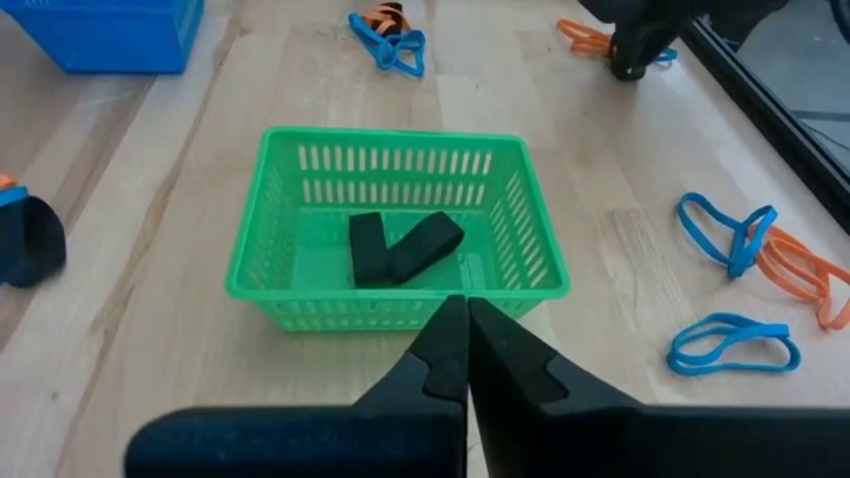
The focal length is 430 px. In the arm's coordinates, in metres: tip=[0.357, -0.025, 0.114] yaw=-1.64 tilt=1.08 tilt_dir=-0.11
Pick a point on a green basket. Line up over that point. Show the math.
Green basket: pixel (397, 152)
Going straight down, the gripper lands at: (430, 448)
Gap right in the picture ≈ -0.024 m
Gap up in the picture ≈ 0.151 m
Picture right, in the arm's axes = (cos(yaw), sin(yaw)) = (cos(-1.64), sin(-1.64)) = (-0.069, -0.998)
Picture up, in the arm's axes = (-sin(yaw), cos(yaw)) = (0.998, -0.069)
Move = gap right · picture right + gap up · picture up = -0.024 · (-0.069, -0.998) + 0.151 · (0.998, -0.069) = (0.152, 0.014) m
Target = tip + move = (0.357, -0.025) + (0.152, 0.014) = (0.509, -0.011) m
Distance to move = √(0.152² + 0.014²) = 0.153 m
Lined up before moving (within 0.02 m)? 0.153 ≥ 0.02, so no
